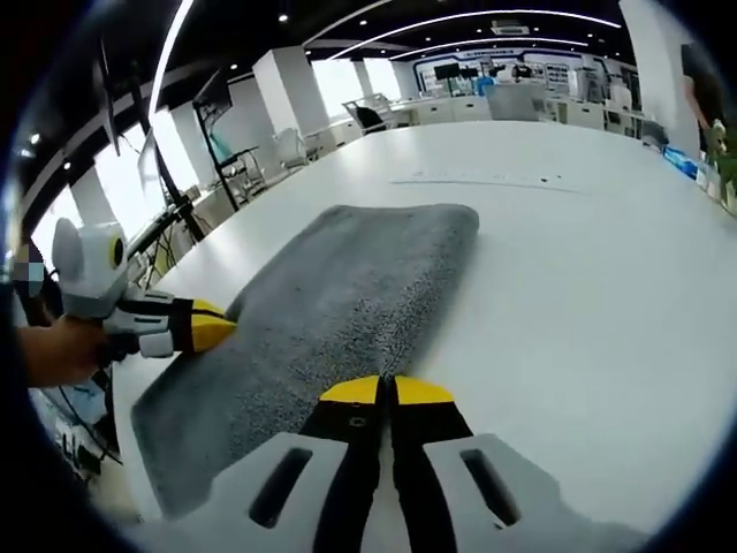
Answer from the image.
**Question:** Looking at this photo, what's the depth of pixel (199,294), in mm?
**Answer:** 289

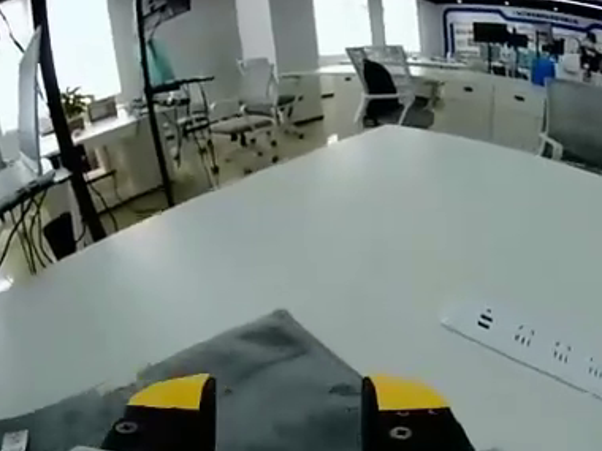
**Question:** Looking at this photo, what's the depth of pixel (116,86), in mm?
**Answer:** 3599

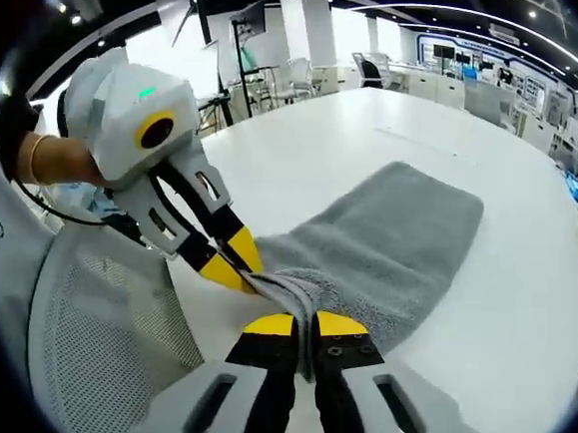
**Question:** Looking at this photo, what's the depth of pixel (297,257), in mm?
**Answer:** 236

